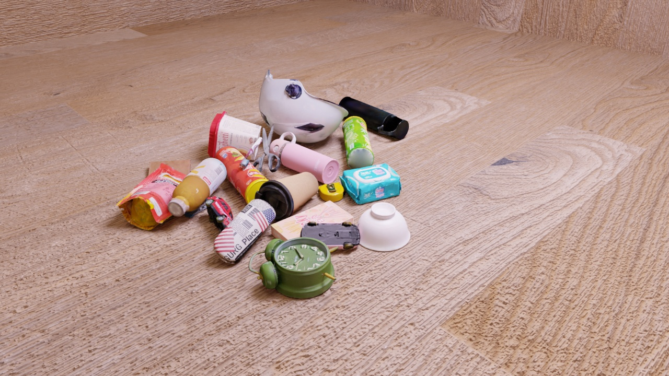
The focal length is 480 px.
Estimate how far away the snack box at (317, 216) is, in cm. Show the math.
Edges: (271, 233), (347, 211)
True span ≈ 16.5 cm
Span in pixels = √((347 - 271)² + (233 - 211)²) = 79 px
Distance = focal length · true span / span in pixels = 480 · 16.5 / 79 = 100.3 cm
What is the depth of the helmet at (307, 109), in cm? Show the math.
Edges: (262, 83), (336, 129)
True span ≈ 24.5 cm
Span in pixels = √((336 - 262)² + (129 - 83)²) = 87 px
Distance = focal length · true span / span in pixels = 480 · 24.5 / 87 = 135.2 cm
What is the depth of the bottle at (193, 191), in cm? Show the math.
Edges: (222, 162), (171, 214)
True span ≈ 16.1 cm
Span in pixels = √((222 - 171)² + (214 - 162)²) = 73 px
Distance = focal length · true span / span in pixels = 480 · 16.1 / 73 = 105.9 cm
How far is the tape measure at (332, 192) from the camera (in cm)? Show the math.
Edges: (318, 192), (344, 192)
True span ≈ 6.1 cm
Span in pixels = 344 - 318 = 26 px
Distance = focal length · true span / span in pixels = 480 · 6.1 / 26 = 112.6 cm
